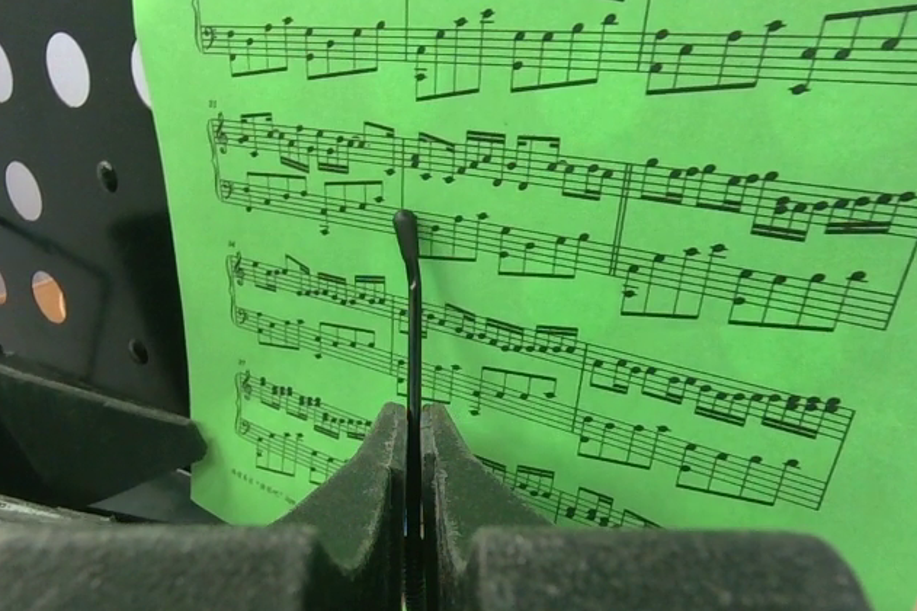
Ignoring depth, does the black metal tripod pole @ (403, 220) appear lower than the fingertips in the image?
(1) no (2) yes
(1) no
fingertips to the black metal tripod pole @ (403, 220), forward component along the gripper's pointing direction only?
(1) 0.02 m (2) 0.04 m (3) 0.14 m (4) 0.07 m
(2) 0.04 m
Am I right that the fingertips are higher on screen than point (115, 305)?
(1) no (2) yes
(1) no
